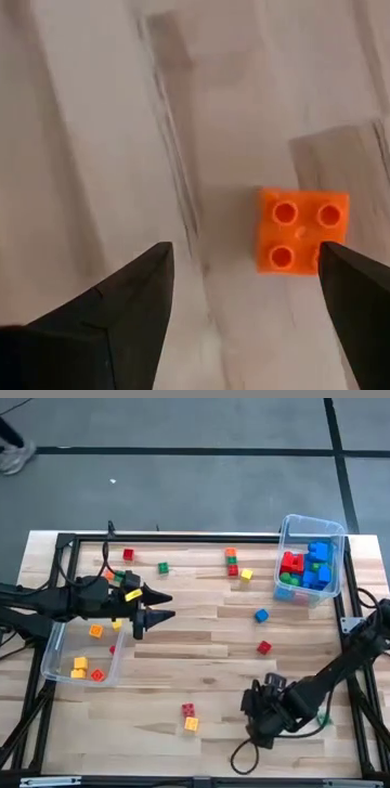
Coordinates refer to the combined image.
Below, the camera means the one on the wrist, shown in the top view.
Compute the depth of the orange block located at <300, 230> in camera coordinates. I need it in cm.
About 12.7cm
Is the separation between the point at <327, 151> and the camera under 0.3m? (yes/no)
Yes
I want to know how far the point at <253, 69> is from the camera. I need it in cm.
About 14.2cm
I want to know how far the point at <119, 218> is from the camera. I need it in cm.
About 15.1cm
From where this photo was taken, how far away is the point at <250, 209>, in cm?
About 14.7cm
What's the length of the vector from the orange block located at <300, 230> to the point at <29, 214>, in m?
About 0.113m
